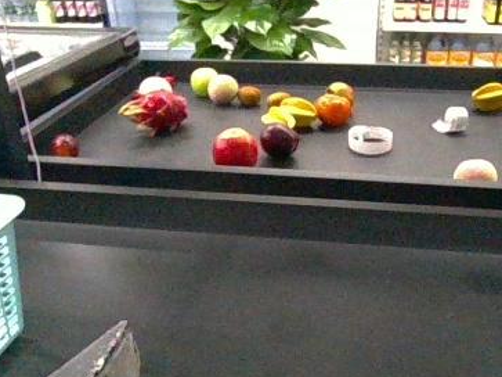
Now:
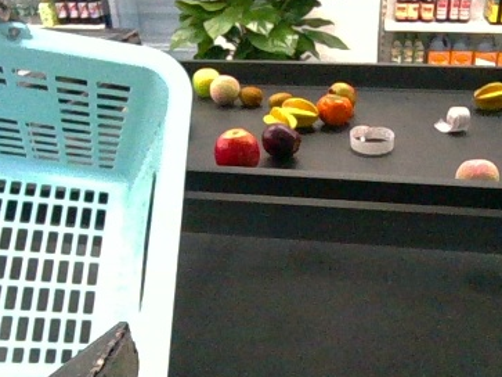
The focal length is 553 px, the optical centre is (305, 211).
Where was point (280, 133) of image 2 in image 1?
[278, 133]
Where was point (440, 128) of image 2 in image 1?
[438, 128]
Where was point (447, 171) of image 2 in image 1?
[445, 171]
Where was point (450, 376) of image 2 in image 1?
[448, 376]
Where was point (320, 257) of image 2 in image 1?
[318, 256]
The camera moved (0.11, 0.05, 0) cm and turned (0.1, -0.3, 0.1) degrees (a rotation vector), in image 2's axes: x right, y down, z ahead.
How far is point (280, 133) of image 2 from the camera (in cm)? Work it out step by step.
In image 1: (278, 133)
Lens distortion: small
Without the rotation = (278, 133) rotated by (-0.1, 0.3, -0.1) degrees = (281, 134)
Shift in x = 281 − 280 = 1 px, too small to triangulate
Depth ≈ 117.8 cm
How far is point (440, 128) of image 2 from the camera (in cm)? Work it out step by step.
In image 1: (438, 128)
Lens distortion: small
Without the rotation = (438, 128) rotated by (-0.1, 0.3, -0.1) degrees = (441, 129)
Shift in x = 441 − 440 = 1 px, too small to triangulate
Depth ≈ 130.7 cm
